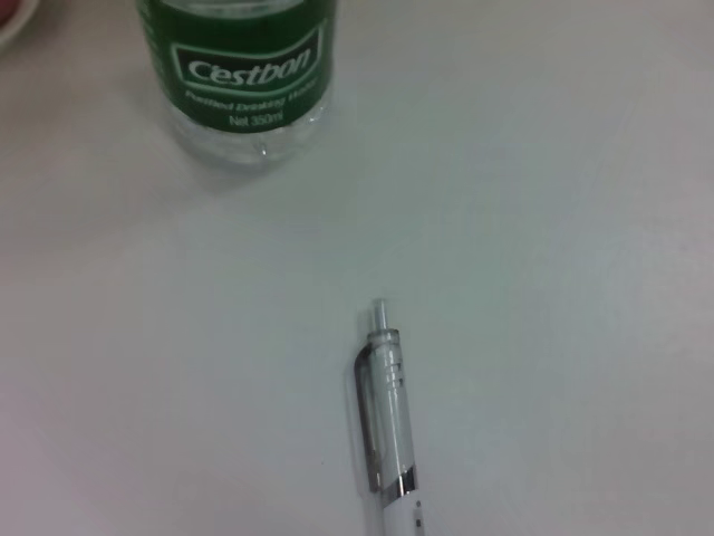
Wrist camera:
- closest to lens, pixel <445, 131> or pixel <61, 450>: Pixel <61, 450>
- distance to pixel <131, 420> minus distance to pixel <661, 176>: -4.8 centimetres
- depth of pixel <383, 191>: 25.1 centimetres
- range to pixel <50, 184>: 24.1 centimetres
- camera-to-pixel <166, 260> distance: 23.4 centimetres
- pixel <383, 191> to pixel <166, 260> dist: 8.1 centimetres
